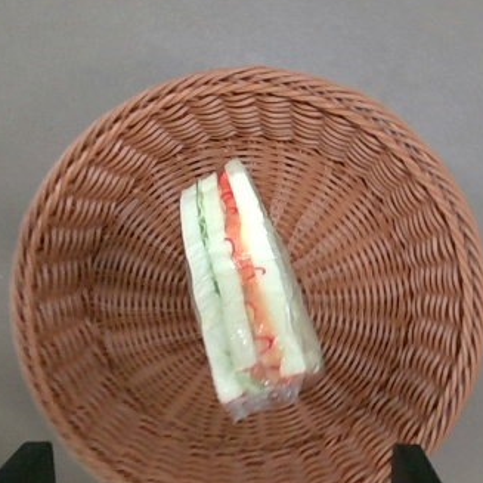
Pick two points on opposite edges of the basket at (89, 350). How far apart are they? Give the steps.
Real size ≈ 28.8 cm
Edges: (74, 452), (423, 144)
Apparent size = √((423 − 74)² + (452 − 144)²) = 465 px
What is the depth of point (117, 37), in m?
0.38
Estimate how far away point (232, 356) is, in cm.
28.4
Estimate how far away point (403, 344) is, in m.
0.40
